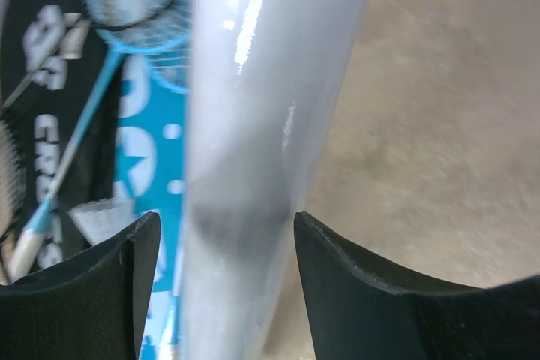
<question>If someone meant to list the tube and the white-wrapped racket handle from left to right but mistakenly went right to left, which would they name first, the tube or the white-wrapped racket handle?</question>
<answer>the tube</answer>
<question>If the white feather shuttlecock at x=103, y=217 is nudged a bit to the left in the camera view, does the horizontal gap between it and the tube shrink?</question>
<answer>no</answer>
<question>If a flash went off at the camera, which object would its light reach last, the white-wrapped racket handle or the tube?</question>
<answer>the white-wrapped racket handle</answer>
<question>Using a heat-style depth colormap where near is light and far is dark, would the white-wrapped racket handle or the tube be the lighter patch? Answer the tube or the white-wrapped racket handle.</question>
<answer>the tube</answer>
